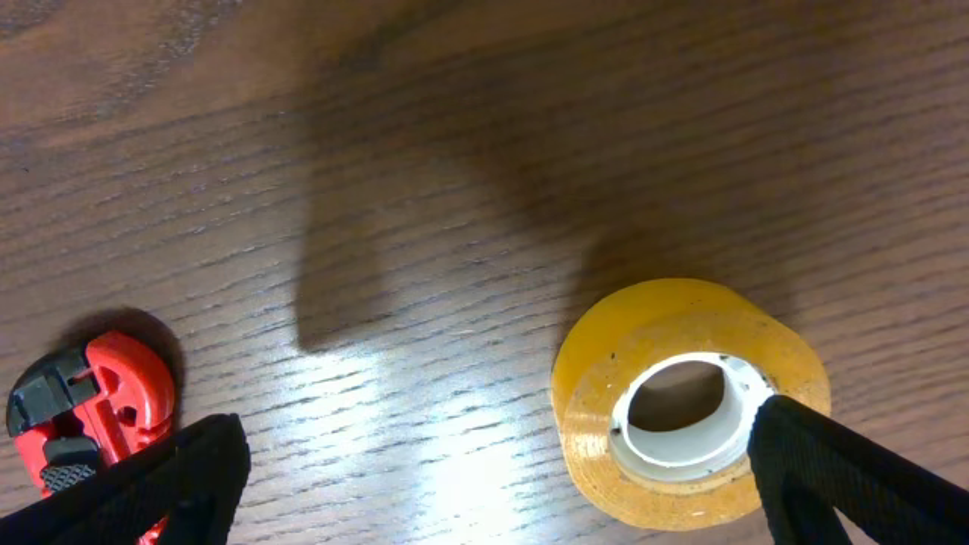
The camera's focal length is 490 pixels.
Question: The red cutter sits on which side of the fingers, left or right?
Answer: left

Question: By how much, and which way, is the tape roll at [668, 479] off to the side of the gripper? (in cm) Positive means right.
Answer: +4.2

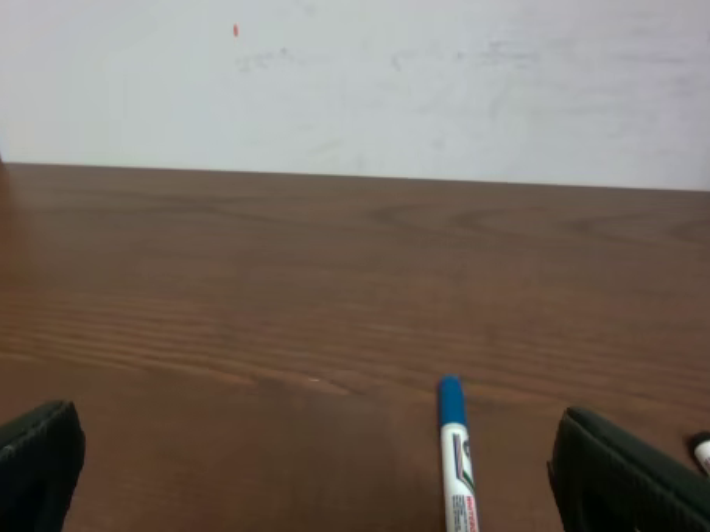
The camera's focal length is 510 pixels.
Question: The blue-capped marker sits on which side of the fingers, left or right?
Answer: right

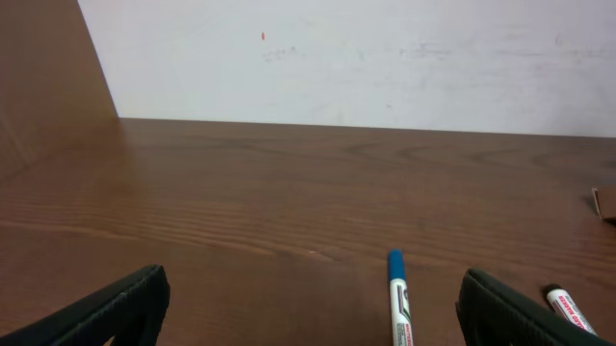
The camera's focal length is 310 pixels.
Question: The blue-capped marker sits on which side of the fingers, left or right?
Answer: right

